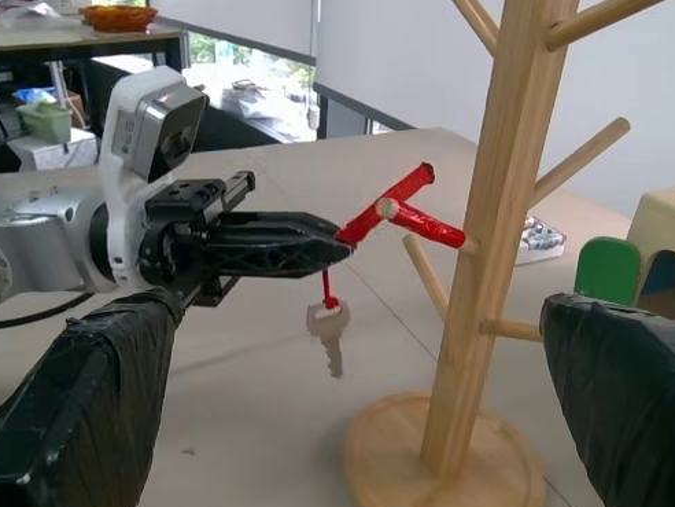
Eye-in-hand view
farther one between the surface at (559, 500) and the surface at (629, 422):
surface at (559, 500)
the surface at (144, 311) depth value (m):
0.09
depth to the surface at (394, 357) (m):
0.43
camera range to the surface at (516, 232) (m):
0.25
